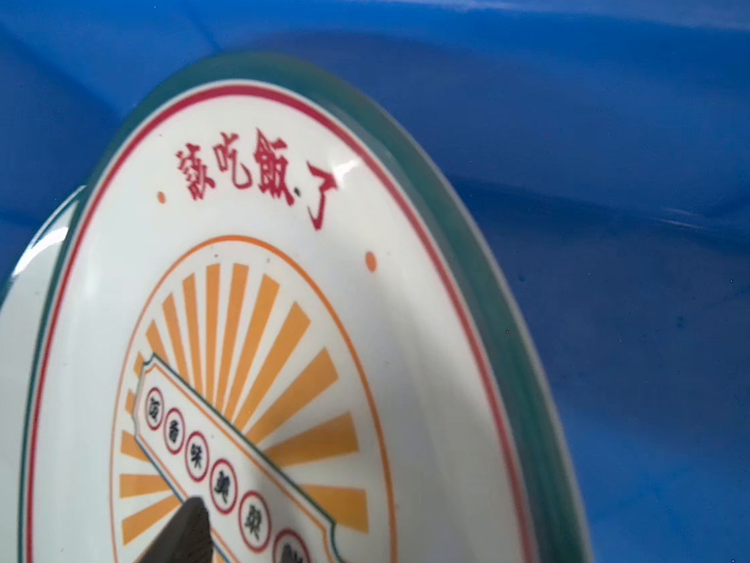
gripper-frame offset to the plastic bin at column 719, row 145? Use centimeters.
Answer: right by 9.3cm / up by 6.3cm / forward by 4.4cm
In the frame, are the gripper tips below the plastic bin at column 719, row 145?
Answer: yes
